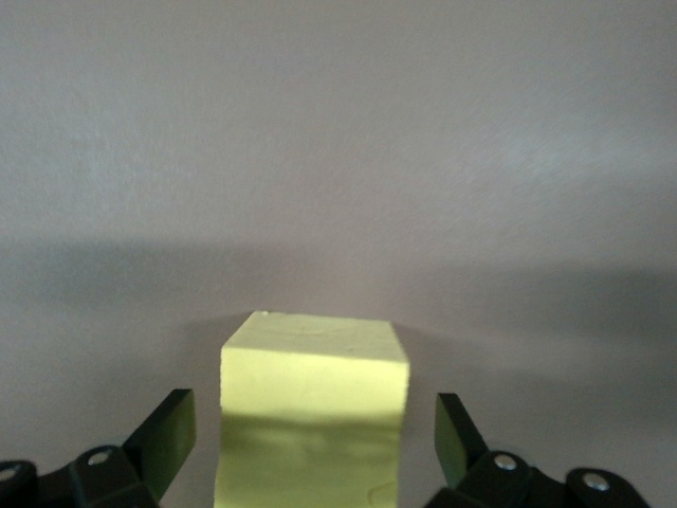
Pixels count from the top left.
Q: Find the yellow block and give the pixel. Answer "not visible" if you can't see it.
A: (312,407)
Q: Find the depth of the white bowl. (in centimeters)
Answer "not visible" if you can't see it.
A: not visible
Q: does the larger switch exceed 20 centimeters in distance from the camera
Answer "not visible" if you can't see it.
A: not visible
